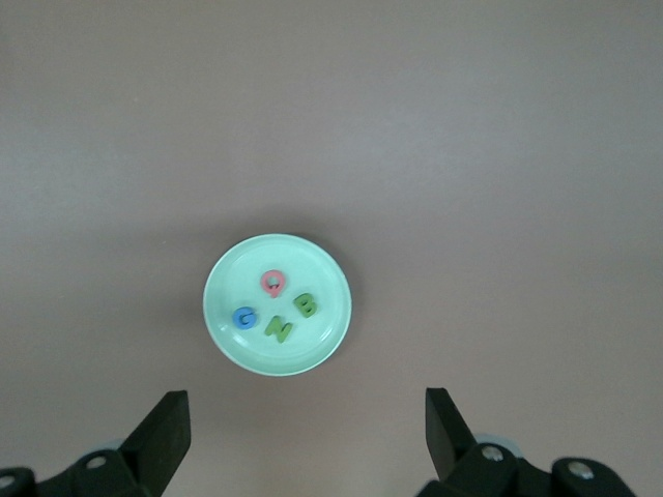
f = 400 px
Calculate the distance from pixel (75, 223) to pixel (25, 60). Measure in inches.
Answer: That's roughly 8.5 inches.
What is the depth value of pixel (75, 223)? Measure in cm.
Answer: Looks like 55.0 centimeters.
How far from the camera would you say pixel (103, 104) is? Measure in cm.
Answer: Pixel (103, 104) sits about 52.5 centimeters away.
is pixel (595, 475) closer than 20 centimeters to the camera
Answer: yes
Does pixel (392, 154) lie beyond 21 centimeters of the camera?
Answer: yes
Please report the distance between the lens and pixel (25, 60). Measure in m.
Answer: Its depth is about 0.517 meters.
